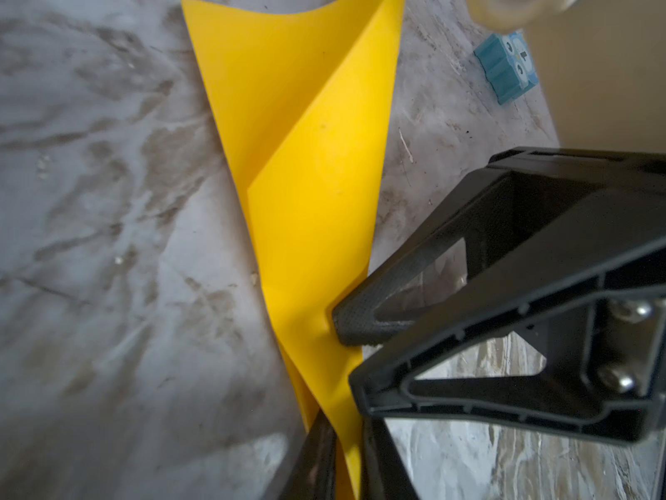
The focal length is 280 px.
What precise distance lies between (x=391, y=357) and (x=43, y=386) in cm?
8.1

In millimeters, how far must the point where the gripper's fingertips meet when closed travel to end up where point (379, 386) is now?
28

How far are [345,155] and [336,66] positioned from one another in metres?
0.024

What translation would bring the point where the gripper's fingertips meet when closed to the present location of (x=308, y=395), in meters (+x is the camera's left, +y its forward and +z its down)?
(0.012, 0.000, -0.010)

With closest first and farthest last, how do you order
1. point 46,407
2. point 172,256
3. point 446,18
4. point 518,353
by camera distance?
1. point 46,407
2. point 172,256
3. point 518,353
4. point 446,18

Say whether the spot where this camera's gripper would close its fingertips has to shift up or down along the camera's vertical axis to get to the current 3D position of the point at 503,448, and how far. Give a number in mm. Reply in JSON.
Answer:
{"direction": "down", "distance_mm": 43}

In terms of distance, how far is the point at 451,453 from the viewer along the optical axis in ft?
0.394

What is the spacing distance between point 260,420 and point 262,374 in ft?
0.041

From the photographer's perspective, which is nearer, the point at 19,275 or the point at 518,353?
the point at 19,275

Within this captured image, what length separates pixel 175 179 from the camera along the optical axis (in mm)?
92

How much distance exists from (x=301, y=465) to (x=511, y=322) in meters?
0.059

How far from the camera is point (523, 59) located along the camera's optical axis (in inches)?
9.51

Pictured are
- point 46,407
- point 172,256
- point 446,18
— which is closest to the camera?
point 46,407

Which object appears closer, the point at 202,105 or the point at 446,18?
the point at 202,105

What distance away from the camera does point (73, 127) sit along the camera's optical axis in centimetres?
8.2

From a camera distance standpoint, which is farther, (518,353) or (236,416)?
(518,353)

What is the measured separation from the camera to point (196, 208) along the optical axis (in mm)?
93

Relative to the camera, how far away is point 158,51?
100 millimetres

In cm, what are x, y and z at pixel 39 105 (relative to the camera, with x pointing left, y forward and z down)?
(7.7, 8.0, -3.6)

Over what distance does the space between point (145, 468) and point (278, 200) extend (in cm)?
7.4

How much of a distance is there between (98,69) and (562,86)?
138 millimetres

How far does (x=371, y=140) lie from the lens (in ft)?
0.306

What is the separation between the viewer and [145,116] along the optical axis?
0.092m

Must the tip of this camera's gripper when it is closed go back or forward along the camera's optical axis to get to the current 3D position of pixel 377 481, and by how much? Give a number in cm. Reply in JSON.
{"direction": "back", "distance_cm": 3.1}

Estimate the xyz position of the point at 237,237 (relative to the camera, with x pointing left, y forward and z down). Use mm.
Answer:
(32, 97, -4)

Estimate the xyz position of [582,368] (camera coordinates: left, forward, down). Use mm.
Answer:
(-67, 70, 29)

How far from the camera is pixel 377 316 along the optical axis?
0.349ft
